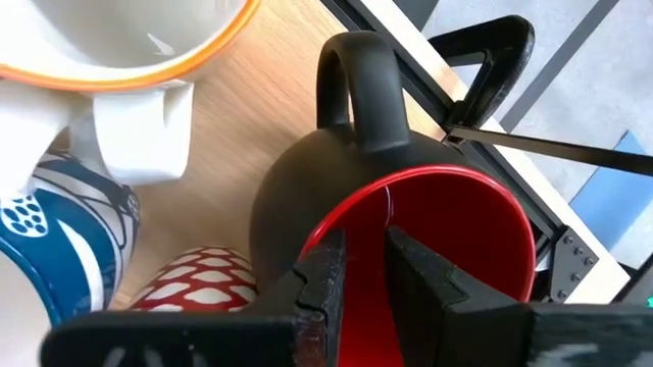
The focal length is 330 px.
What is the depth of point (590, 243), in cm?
33.2
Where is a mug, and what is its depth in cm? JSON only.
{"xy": [123, 51], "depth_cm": 16.0}
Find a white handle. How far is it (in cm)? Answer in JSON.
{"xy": [141, 117], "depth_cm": 8.6}
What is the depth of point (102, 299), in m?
0.10
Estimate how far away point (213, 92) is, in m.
0.17
